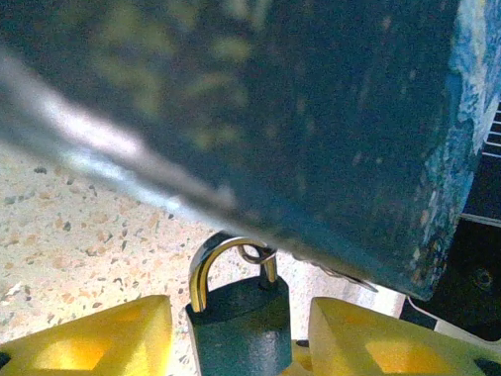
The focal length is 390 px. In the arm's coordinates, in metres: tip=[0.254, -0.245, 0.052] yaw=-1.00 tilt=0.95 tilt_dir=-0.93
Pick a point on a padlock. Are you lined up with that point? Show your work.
Padlock: at (240, 319)
Going straight down, the gripper lands at: (239, 314)
Offset right in the image ≈ -0.007 m
Offset up in the image ≈ 0.006 m
Image right, in the arm's axes = (cos(yaw), sin(yaw)) = (cos(-1.00), sin(-1.00)) = (0.540, -0.841)
Image up, in the arm's axes = (-sin(yaw), cos(yaw)) = (0.841, 0.540)
Move = offset right × image right + offset up × image up = -0.007 × (0.540, -0.841) + 0.006 × (0.841, 0.540) = (0.001, 0.009) m
New position = tip + move = (0.254, -0.245) + (0.001, 0.009) = (0.255, -0.236) m
Distance to move = √(0.001² + 0.009²) = 0.009 m
Lined up (within 0.02 m)? 0.009 < 0.02, so yes
